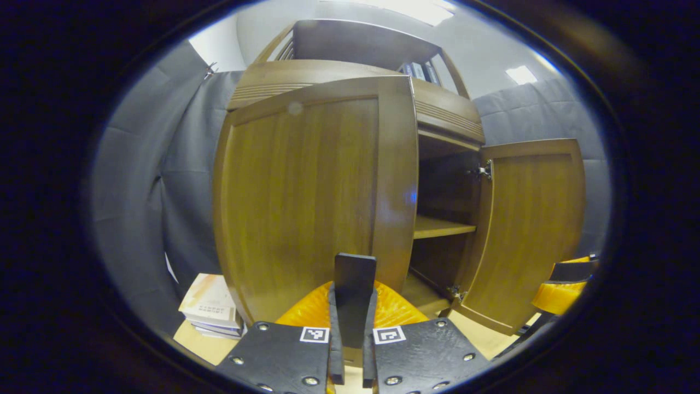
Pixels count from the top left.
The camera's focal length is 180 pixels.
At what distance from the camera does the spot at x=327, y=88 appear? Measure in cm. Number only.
14.7

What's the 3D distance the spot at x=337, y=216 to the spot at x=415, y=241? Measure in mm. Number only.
622

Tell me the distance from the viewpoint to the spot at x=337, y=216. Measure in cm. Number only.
15.4

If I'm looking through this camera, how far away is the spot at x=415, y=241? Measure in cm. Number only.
67.3

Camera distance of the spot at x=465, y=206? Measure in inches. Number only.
16.1

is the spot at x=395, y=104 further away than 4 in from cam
yes

